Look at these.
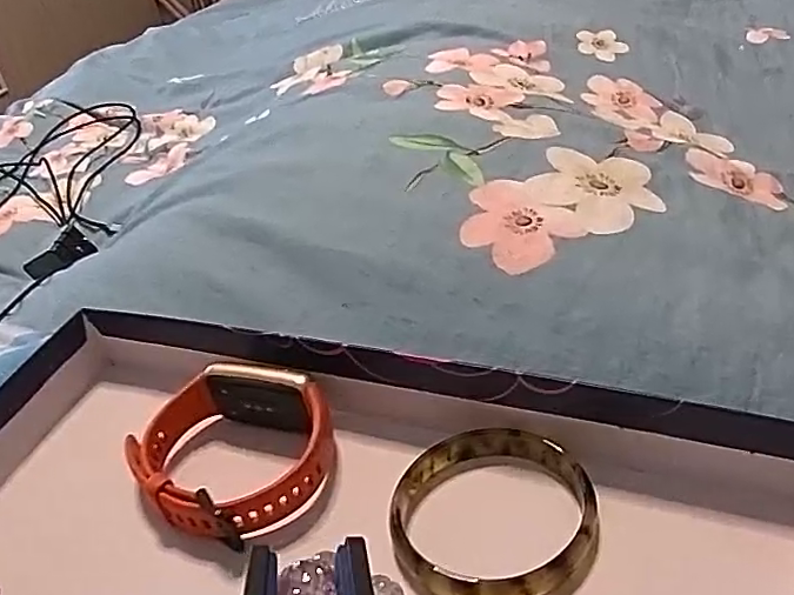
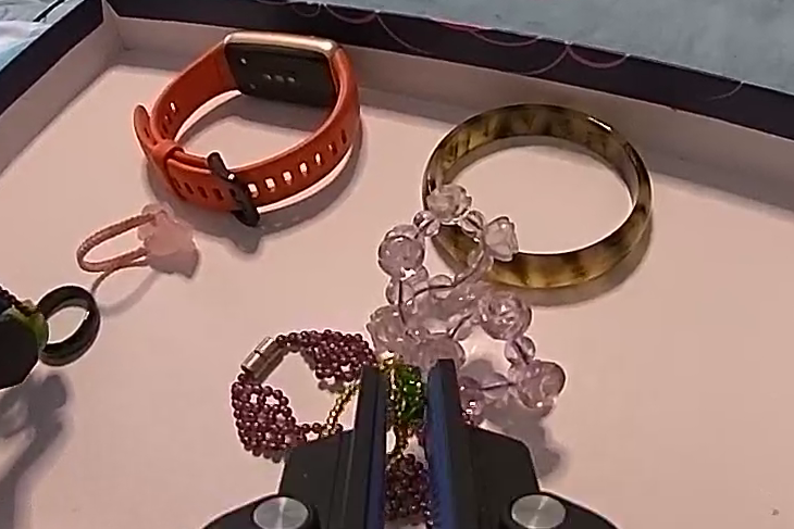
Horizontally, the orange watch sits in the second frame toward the left.
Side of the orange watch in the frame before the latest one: left.
